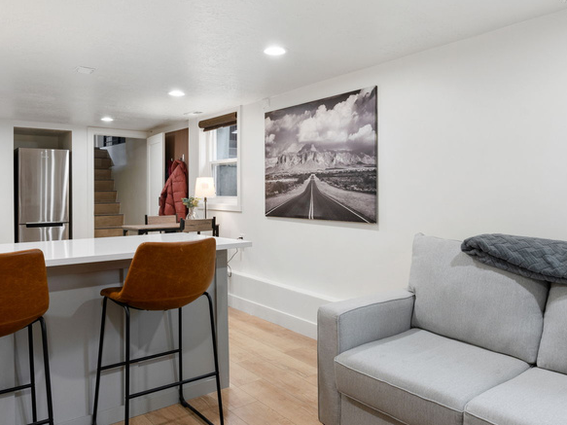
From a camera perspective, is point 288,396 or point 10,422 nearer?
point 10,422

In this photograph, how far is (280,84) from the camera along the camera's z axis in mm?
4159

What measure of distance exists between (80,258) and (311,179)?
237 cm

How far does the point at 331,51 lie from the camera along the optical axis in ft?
10.5

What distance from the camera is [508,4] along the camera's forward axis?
2386mm

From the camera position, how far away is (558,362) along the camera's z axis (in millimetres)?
2014

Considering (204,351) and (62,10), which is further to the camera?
(204,351)

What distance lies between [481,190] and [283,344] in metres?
2.07

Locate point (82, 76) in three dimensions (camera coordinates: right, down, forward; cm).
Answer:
(-171, -116, 387)

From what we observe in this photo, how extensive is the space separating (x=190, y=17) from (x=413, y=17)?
1.30 m

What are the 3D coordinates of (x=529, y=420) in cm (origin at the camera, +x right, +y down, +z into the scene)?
(85, 71, 158)

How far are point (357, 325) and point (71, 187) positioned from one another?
5.52 meters

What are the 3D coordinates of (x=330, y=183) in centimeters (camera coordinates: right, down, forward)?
(41, -26, 398)

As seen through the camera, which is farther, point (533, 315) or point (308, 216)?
point (308, 216)

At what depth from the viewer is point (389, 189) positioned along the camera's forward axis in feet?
11.5

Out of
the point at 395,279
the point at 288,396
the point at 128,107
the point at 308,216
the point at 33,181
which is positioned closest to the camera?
the point at 288,396

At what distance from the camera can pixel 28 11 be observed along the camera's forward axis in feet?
8.16

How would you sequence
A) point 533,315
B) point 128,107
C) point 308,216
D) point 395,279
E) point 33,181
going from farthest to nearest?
point 33,181 → point 128,107 → point 308,216 → point 395,279 → point 533,315

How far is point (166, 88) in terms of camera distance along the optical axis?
4364mm

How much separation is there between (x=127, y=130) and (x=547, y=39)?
19.6ft

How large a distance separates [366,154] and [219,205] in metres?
2.44

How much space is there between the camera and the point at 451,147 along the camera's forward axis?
308cm

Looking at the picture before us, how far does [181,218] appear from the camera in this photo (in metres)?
5.94
